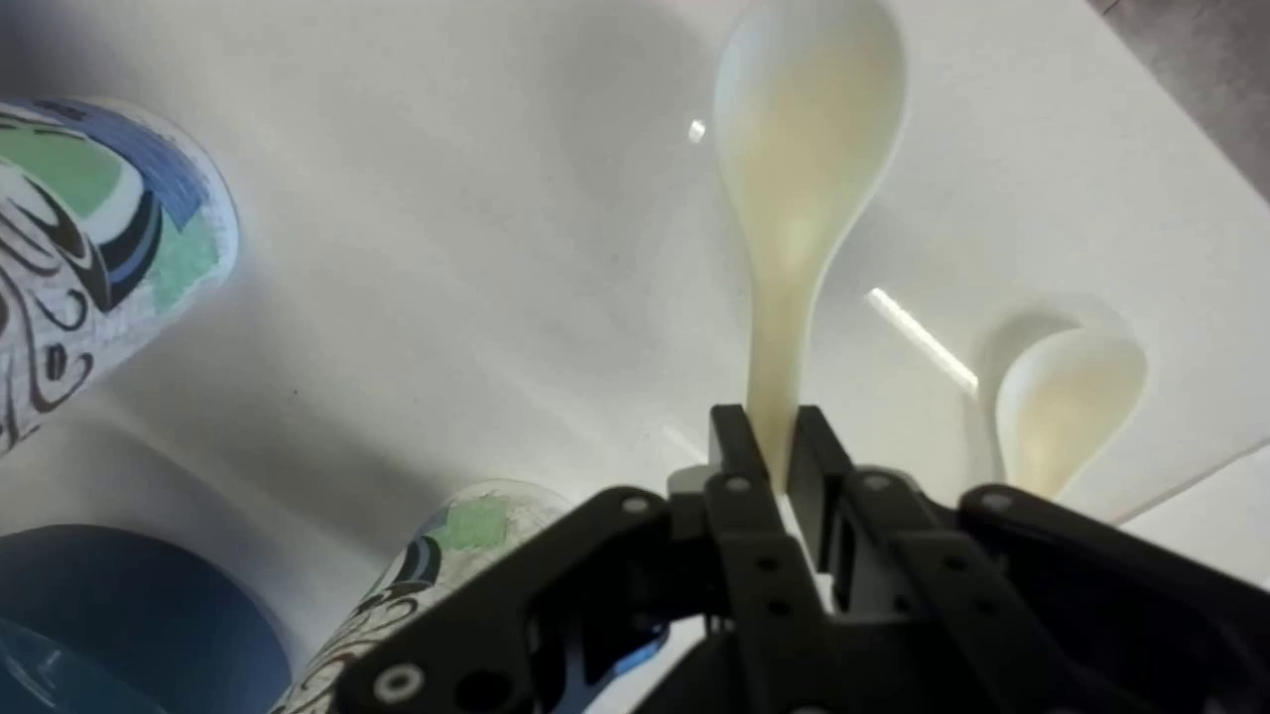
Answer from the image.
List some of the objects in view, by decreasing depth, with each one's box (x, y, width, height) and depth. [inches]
1. blue bowl: [0, 526, 290, 188], 8.9 in
2. patterned paper cup: [0, 98, 238, 355], 6.3 in

